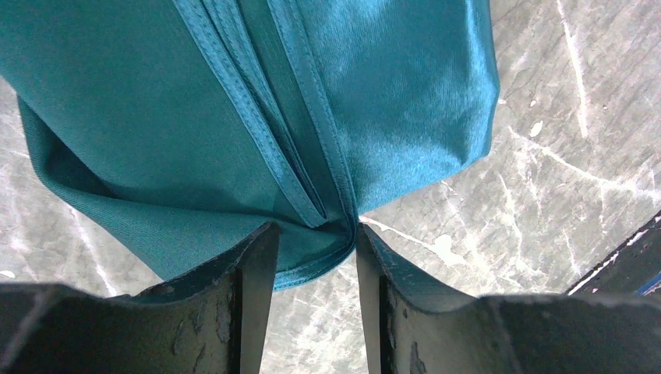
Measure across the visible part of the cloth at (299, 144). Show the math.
True size ≈ 19.0 cm
Edge pixels: (28, 144), (489, 144)
Apparent size = 489 - 28 = 461 px
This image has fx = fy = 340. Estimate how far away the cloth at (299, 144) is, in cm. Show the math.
Distance from the camera = focal length * true size / apparent size = 340 * 19.0 / 461 = 14.0 cm
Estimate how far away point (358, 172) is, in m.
0.154
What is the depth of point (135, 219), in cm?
13.8
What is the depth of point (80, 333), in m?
0.035
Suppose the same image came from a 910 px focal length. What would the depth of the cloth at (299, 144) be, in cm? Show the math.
Distance from the camera = focal length * true size / apparent size = 910 * 19.0 / 461 = 37.5 cm
